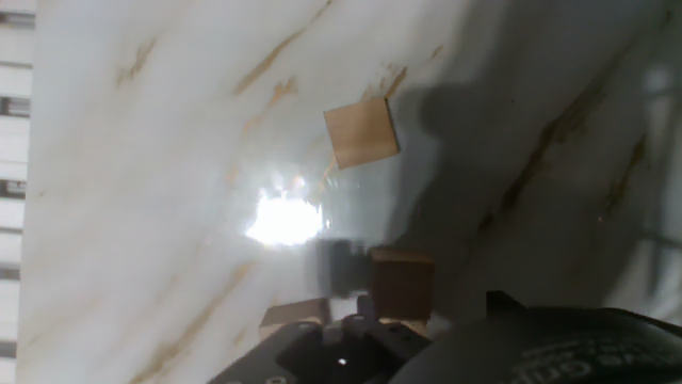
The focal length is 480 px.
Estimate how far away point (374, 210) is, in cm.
26.2
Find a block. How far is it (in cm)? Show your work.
Position in the image: (358, 122)
Edges: (332, 140), (391, 125)
Size in the image = sqrt((391 - 332)^2 + (140 - 125)^2) = 61 px
Real size ≈ 2.9 cm
Depth = focal length * real size / size in the image = 480 * 2.9 / 61 = 22.8 cm
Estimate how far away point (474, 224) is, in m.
0.263
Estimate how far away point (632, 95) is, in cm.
25.9
